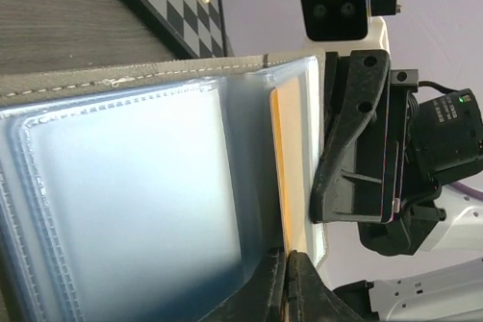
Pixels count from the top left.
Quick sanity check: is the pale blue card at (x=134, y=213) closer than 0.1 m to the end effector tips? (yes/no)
yes
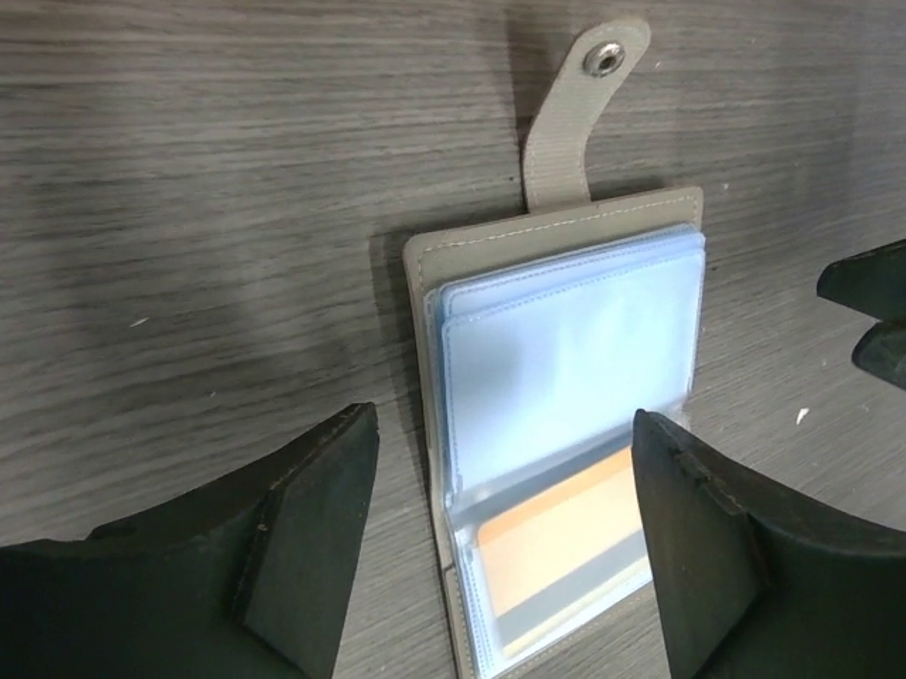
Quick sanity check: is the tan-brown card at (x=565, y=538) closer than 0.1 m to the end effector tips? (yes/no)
yes
